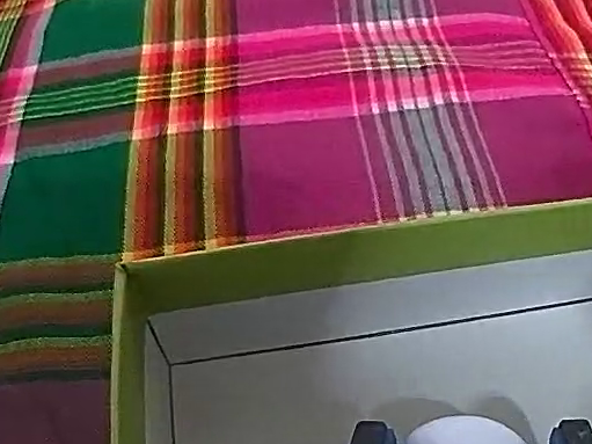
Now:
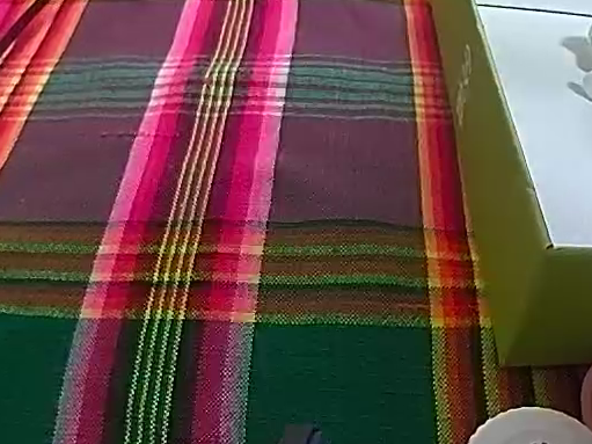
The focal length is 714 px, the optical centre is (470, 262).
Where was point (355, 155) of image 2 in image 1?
out of view
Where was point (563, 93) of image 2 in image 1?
out of view
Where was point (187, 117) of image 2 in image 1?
out of view
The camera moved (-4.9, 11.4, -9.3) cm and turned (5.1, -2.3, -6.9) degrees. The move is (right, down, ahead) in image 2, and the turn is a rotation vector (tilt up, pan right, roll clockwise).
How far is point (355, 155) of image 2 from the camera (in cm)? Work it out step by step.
In image 1: out of view, so can't triangulate
Depth by eye ≈ 17.7 cm
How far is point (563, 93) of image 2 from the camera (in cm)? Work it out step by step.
In image 1: out of view, so can't triangulate
Depth by eye ≈ 20.8 cm
